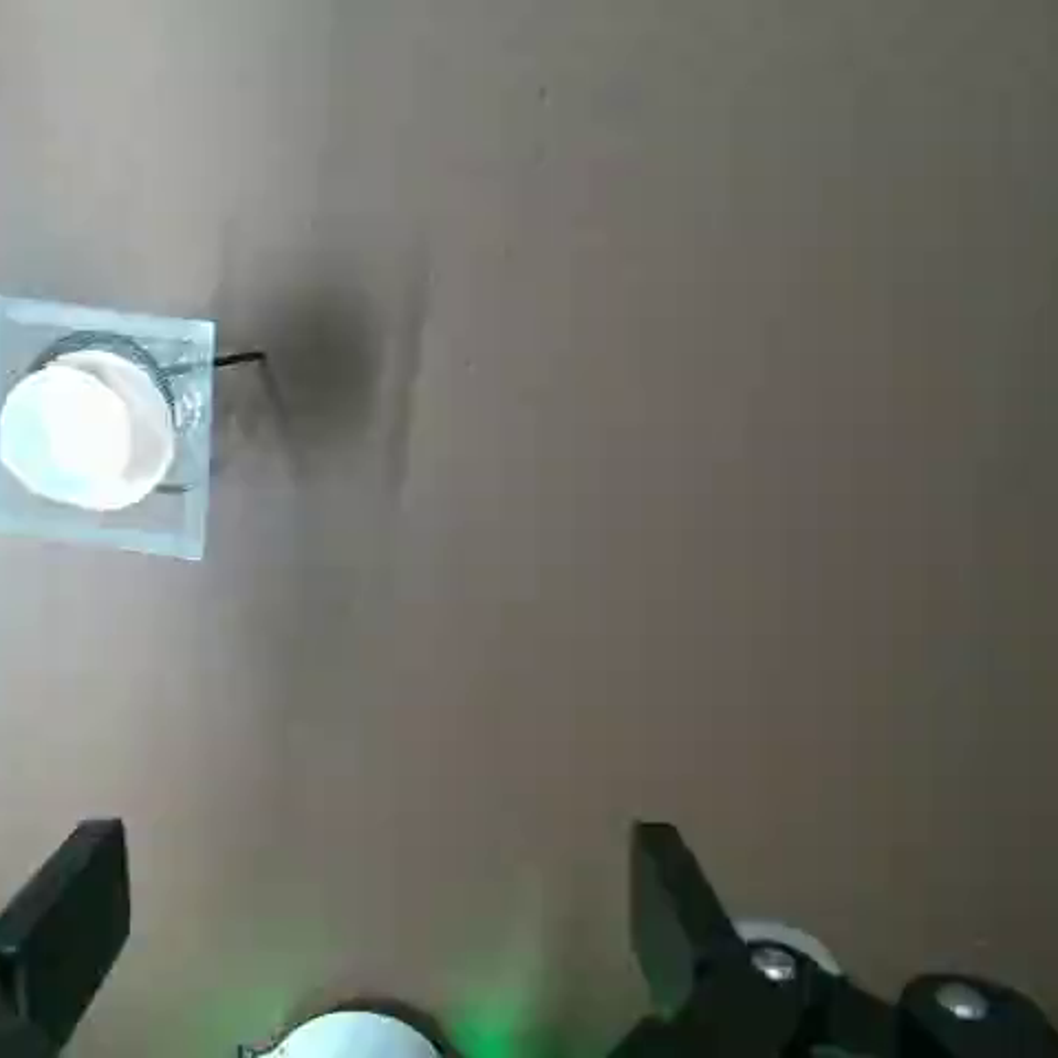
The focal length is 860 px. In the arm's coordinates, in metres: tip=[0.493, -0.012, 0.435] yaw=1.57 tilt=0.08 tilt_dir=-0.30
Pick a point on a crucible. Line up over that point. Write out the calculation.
Crucible: pixel (89, 426)
Going straight down, the gripper lands at: (438, 488)
Gap right in the image ~ -0.177 m
Gap up in the image ~ 0.053 m
Image right, in the arm's axes = (cos(yaw), sin(yaw)) = (cos(1.57), sin(1.57)) = (0.001, 1.000)
Image up, in the arm's axes = (-sin(yaw), cos(yaw)) = (-1.000, 0.001)
Move = gap right * image right + gap up * image up = -0.177 * (0.001, 1.000) + 0.053 * (-1.000, 0.001) = (-0.053, -0.177) m
Goal = tip + move = (0.493, -0.012) + (-0.053, -0.177) = (0.440, -0.189) m
Distance to move = sqrt((-0.053)**2 + (-0.177)**2) = 0.185 m
Lined up before the move (within 0.02 m)? 0.185 >= 0.02, so no
